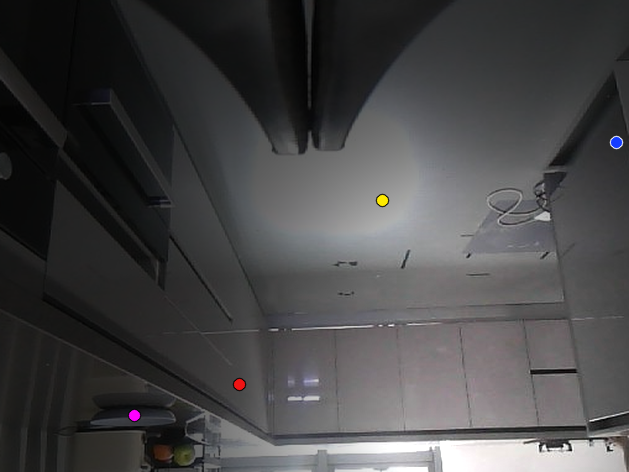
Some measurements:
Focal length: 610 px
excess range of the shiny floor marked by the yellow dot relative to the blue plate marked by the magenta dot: 3 ft
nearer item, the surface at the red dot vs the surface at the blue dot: the surface at the blue dot
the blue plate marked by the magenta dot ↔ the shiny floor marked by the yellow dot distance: 4 ft
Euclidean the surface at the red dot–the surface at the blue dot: 5 ft
